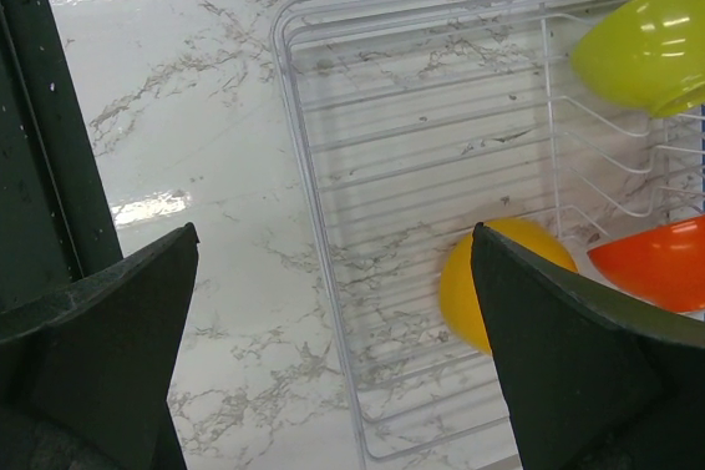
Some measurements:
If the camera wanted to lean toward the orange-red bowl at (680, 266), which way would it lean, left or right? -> right
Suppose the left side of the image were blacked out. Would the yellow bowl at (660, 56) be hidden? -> no
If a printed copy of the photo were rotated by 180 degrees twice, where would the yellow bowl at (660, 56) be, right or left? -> right
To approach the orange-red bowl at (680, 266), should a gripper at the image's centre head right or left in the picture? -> right
